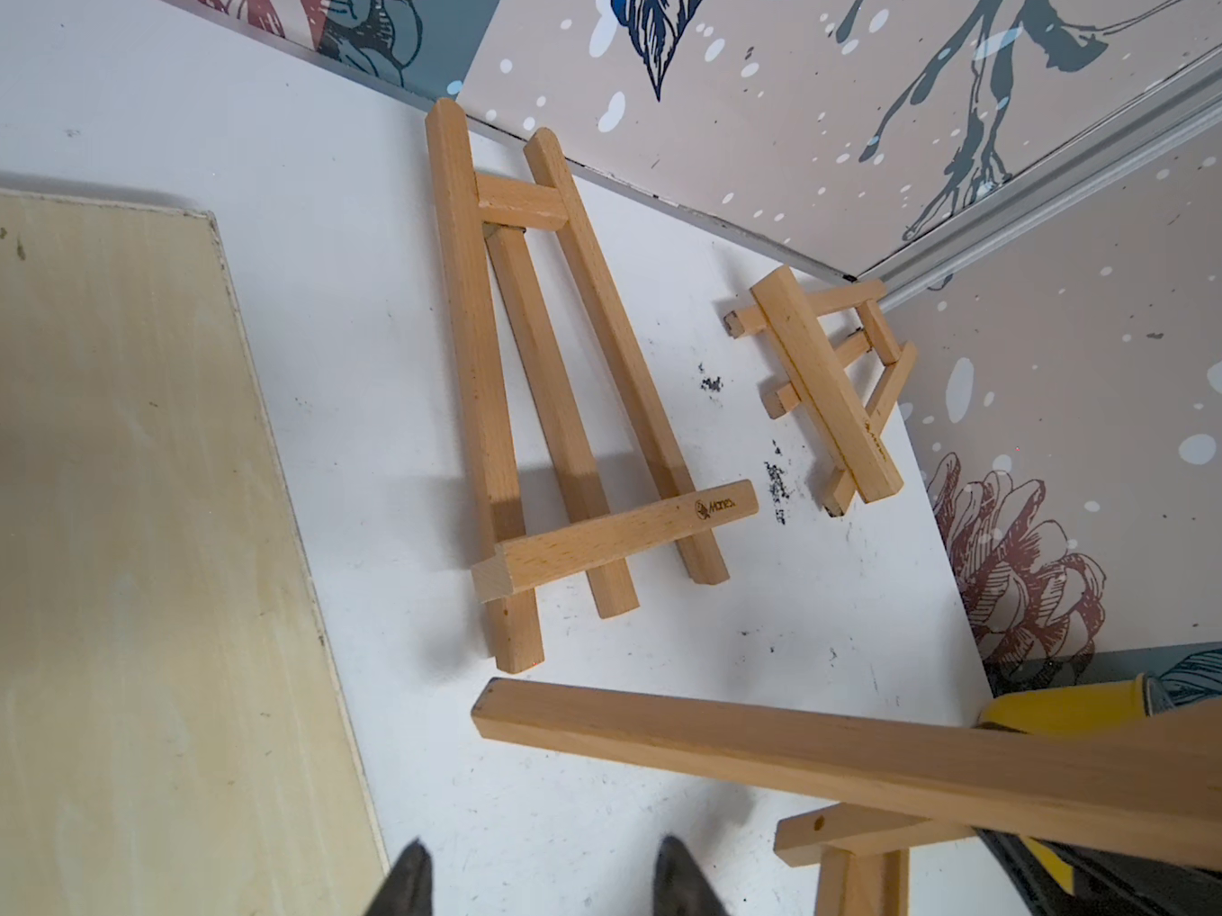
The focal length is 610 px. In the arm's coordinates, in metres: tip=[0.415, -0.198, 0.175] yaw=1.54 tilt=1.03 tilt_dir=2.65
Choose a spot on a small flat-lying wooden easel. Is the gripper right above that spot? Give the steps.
Small flat-lying wooden easel: at (555, 407)
Going straight down, the gripper lands at: (289, 835)
Offset right in the image ≈ 0.109 m
Offset up in the image ≈ 0.193 m
Image right, in the arm's axes = (cos(yaw), sin(yaw)) = (cos(1.54), sin(1.54)) = (0.031, 1.000)
Image up, in the arm's axes = (-sin(yaw), cos(yaw)) = (-1.000, 0.031)
Move = offset right × image right + offset up × image up = 0.109 × (0.031, 1.000) + 0.193 × (-1.000, 0.031) = (-0.190, 0.115) m
New position = tip + move = (0.415, -0.198) + (-0.190, 0.115) = (0.225, -0.083) m
Length of the move = √((-0.190)² + 0.115²) = 0.222 m
Lined up (within 0.02 m)? 0.222 ≥ 0.02, so no
